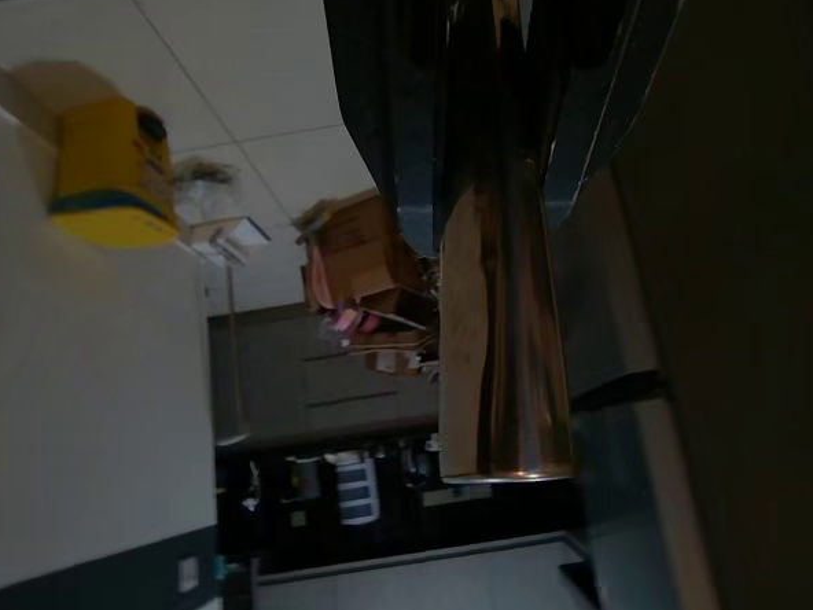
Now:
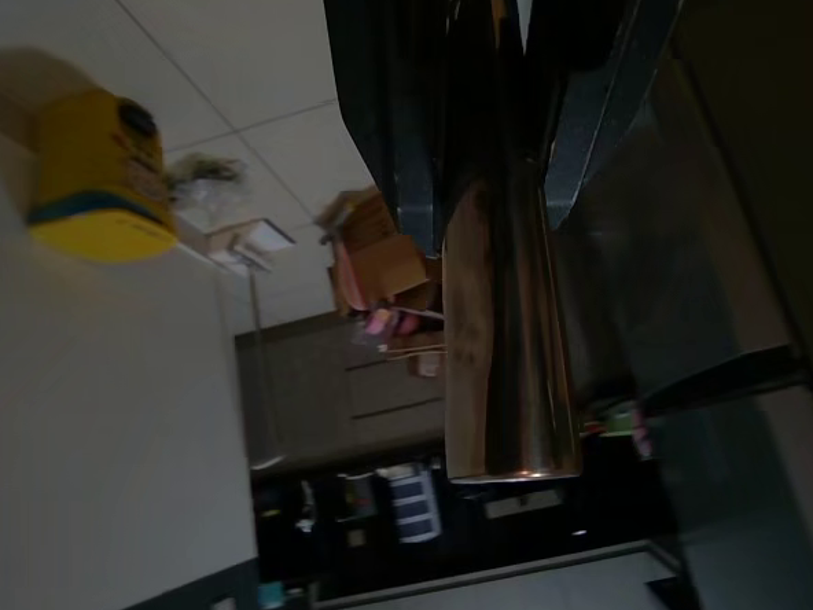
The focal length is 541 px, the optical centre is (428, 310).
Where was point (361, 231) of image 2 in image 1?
[336, 237]
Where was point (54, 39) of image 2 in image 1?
[93, 56]
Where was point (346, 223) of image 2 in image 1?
[322, 228]
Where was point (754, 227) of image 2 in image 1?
[642, 283]
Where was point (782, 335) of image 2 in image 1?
[653, 361]
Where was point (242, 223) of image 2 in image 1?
[225, 218]
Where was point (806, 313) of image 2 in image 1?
[669, 348]
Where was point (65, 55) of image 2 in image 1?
[99, 69]
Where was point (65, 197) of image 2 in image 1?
[87, 191]
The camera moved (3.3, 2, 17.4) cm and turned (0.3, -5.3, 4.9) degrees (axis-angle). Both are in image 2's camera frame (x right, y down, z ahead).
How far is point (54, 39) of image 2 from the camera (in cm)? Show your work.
Match in image 1: (93, 56)
Lens distortion: small
Corrected for the turn = (93, 56) rotated by (-0.3, 5.3, -4.9) degrees = (140, 98)
Shift in x = 140 - 54 = 86 px
Pixels from centre = 140 - 428 = -288 px
Depth = (focal length * move right - pixels from centre * move ahead) / shift = (541 * 3.3 - (-288) * 17.4) / 86 = (1785.3 - (-5011.2)) / 86 = 6796.5 / 86 = 79.0 cm
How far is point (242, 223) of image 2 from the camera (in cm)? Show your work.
Match in image 1: (225, 218)
Lens distortion: small
Corrected for the turn = (225, 218) rotated by (-0.3, 5.3, -4.9) degrees = (274, 239)
Shift in x = 274 - 242 = 32 px
Pixels from centre = 274 - 428 = -154 px
Depth = (focal length * move right - pixels from centre * move ahead) / shift = (541 * 3.3 - (-154) * 17.4) / 32 = (1785.3 - (-2679.6)) / 32 = 4464.9 / 32 = 139.5 cm
